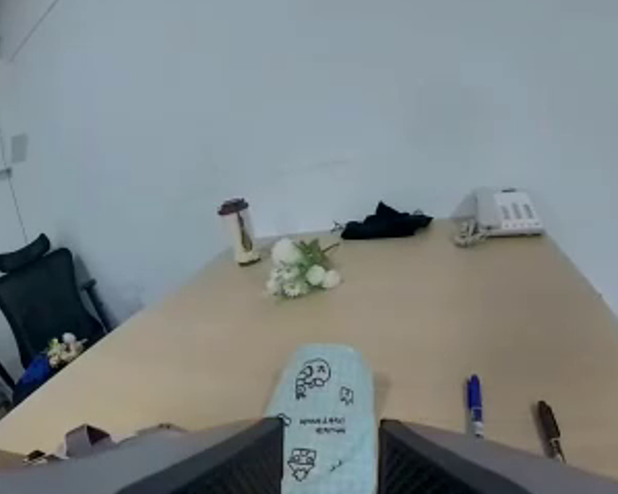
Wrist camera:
Which one is farther, camera-wise: the surface at [592, 443] or the surface at [182, 116]?

surface at [182, 116]

From the camera, how far is the surface at [263, 397] in cm? Digits only.

38.4

What's the depth to the surface at [215, 251] in cm? Digits only.

126.1

what depth is the surface at [249, 110] at
In cm, please. Digits only.

100.0

At what distance from the camera does the surface at [397, 327] appear in cm? Digits only.

46.3

What is the depth value of the surface at [544, 387] in cm? Digits only.

27.5

